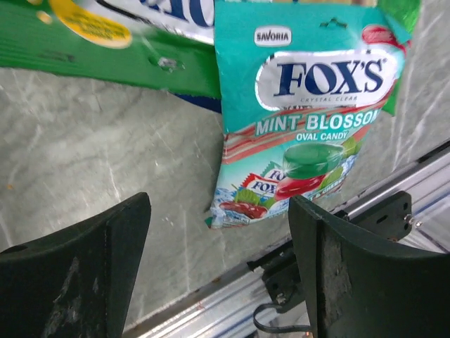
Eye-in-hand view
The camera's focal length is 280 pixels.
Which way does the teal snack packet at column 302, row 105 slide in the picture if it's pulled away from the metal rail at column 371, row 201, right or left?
left
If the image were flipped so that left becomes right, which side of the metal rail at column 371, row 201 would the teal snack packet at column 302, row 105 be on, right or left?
right
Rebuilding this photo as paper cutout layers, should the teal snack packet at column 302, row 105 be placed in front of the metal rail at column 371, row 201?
yes
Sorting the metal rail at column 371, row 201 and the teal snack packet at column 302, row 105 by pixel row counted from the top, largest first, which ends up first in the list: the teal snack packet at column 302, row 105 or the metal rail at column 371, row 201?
the metal rail
